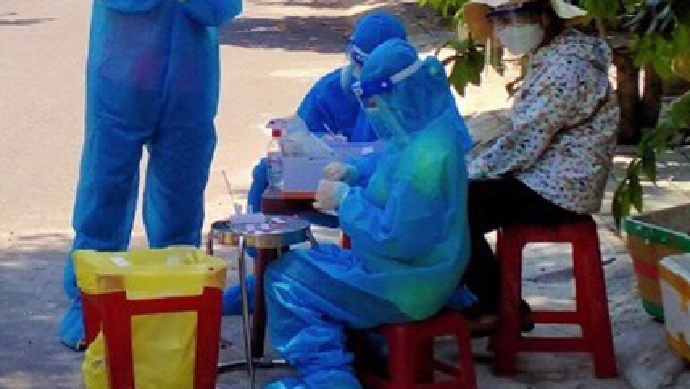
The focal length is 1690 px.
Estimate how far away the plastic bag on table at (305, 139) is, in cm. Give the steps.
Endpoints: (286, 119), (328, 157)
Physical span ≈ 22.0 cm
Span in the image = sqrt((328 - 286)^2 + (157 - 119)^2) = 57 px
Depth = focal length * physical span / span in the image = 1690 * 22.0 / 57 = 652.3 cm
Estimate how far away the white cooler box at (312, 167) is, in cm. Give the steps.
Endpoints: (277, 173), (379, 148)
Physical span ≈ 41.0 cm
Span in the image = sqrt((379 - 277)^2 + (173 - 148)^2) = 105 px
Depth = focal length * physical span / span in the image = 1690 * 41.0 / 105 = 659.9 cm
